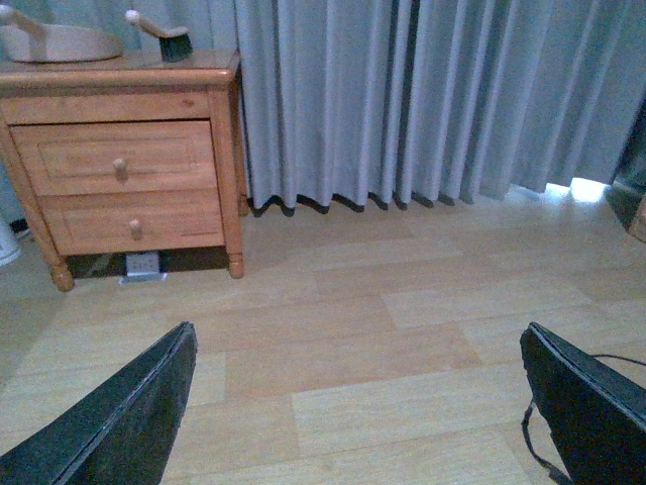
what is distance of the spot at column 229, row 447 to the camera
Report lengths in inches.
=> Roughly 26.1 inches.
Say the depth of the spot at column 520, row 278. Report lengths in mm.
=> It's about 1069 millimeters away.
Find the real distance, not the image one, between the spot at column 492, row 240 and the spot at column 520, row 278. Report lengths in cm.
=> That's roughly 19.1 centimeters.
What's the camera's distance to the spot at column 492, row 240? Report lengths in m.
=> 1.230 meters from the camera.
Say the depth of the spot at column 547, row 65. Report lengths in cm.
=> About 118.9 centimeters from the camera.
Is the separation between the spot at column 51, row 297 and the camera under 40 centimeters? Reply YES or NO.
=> NO
